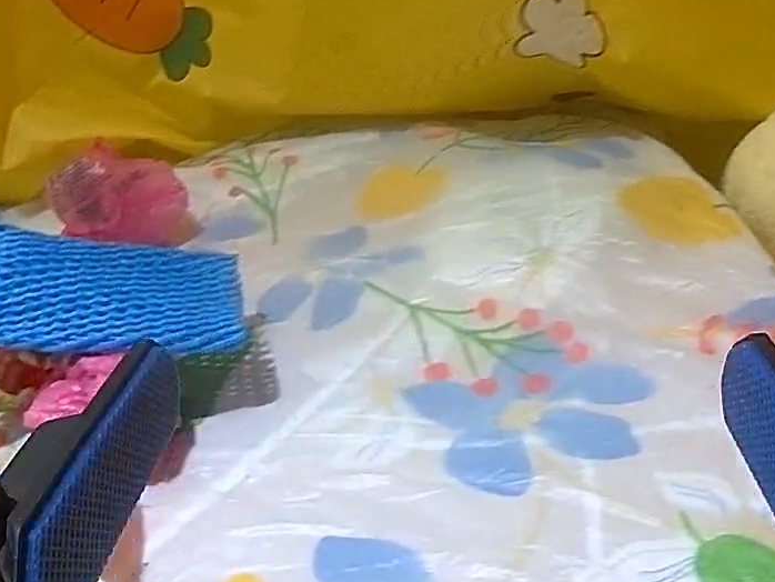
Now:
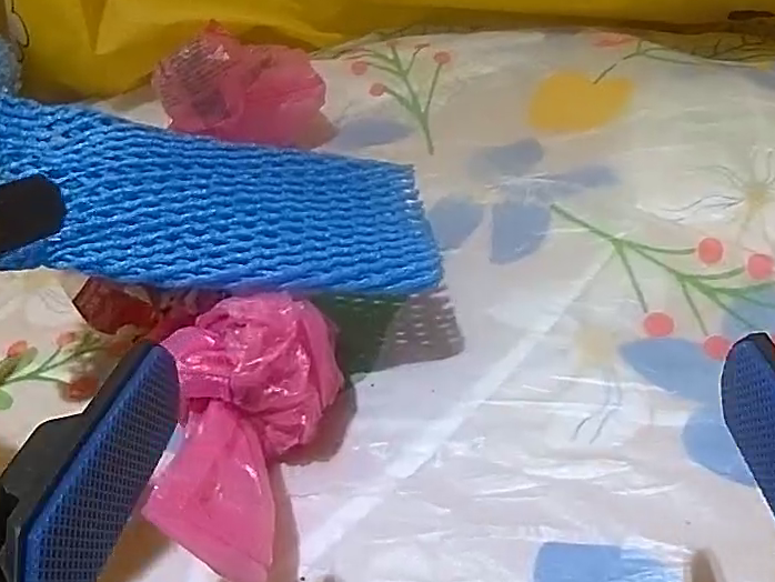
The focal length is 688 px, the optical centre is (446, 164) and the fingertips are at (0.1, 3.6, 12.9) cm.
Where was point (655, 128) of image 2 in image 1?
[460, 208]
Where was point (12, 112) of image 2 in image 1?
out of view
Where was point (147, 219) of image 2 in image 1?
[31, 301]
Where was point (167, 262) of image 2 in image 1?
[45, 333]
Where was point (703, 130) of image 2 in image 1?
[501, 207]
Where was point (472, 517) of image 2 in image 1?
[271, 518]
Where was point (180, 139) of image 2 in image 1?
[58, 240]
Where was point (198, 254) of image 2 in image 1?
[67, 326]
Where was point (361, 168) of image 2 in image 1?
[197, 258]
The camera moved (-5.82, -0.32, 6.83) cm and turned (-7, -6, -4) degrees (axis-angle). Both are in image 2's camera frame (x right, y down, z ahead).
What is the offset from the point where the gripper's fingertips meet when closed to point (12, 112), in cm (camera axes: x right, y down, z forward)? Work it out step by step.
Same point in image 1: out of view, so can't triangulate
Depth: about 22.0 cm
Right of the camera: about -16.3 cm
Down from the camera: about -1.9 cm
From the fingertips = (right, down, depth) - fingertips = (-16.3, -1.9, 22.0) - (0.1, 3.6, 12.9) = (-16.4, -5.5, 9.1) cm
Would closing now pinch that exact spot? no
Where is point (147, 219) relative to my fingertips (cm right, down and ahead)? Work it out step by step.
Same point in image 1: (31, 301)
Lens distortion: too large to triangulate
Depth: about 21.6 cm
Right of the camera: about -10.1 cm
Down from the camera: about 1.8 cm
From the fingertips = (right, down, depth) - fingertips = (-10.1, 1.8, 21.6) - (0.1, 3.6, 12.9) = (-10.2, -1.8, 8.7) cm
Would closing now pinch that exact spot? no
